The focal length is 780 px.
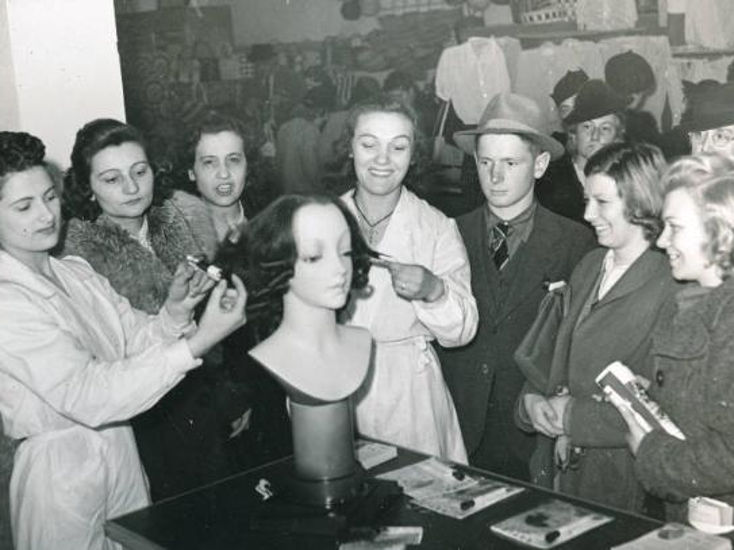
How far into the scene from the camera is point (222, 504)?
2271mm

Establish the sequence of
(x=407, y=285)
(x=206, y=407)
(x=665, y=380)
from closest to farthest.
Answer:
(x=665, y=380), (x=407, y=285), (x=206, y=407)

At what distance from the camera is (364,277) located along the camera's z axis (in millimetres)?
2652

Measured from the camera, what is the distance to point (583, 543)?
186 centimetres

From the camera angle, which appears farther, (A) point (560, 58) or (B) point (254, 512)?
(A) point (560, 58)

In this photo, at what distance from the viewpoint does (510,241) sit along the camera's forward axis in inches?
124

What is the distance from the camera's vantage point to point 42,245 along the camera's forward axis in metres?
2.55

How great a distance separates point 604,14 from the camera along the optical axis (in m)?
4.76

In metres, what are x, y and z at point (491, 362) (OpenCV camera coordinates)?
(0.49, 0.35, 3.12)

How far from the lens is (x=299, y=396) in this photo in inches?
92.4

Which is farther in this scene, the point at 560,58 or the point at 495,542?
the point at 560,58

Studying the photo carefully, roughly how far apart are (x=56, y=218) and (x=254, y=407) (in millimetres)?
1237

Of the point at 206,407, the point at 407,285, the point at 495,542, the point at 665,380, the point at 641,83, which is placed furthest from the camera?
the point at 641,83

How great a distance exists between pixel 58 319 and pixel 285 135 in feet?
10.4

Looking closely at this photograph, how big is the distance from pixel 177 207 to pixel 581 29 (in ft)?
9.41

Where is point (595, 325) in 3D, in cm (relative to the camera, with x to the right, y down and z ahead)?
(77, 17, 263)

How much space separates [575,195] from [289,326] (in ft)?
7.04

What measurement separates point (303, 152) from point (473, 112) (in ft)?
3.96

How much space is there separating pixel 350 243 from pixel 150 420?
131 cm

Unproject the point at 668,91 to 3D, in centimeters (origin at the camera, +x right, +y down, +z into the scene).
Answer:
(174, -106, 451)

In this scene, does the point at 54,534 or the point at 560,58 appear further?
the point at 560,58

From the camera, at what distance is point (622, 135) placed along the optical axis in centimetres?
392

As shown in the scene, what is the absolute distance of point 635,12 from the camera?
466 cm
